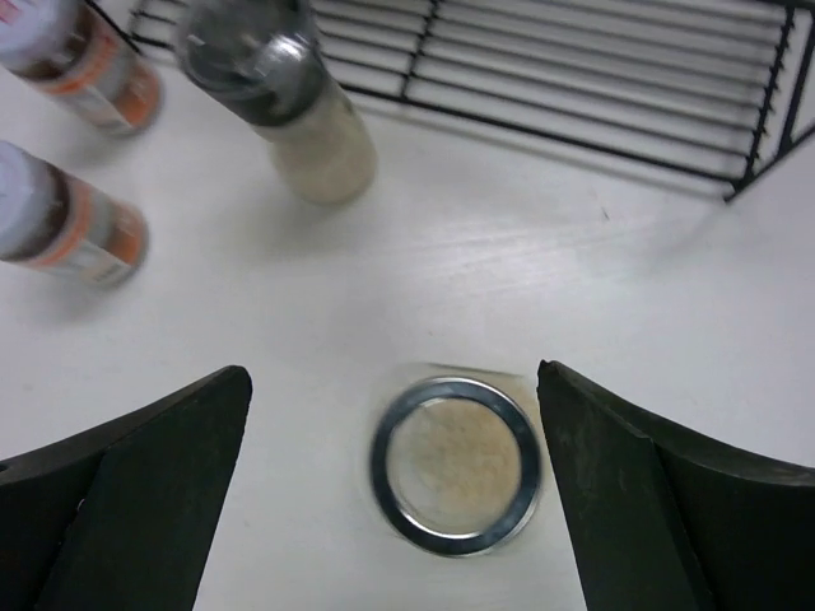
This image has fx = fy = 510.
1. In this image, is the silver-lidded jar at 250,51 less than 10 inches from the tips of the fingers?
yes
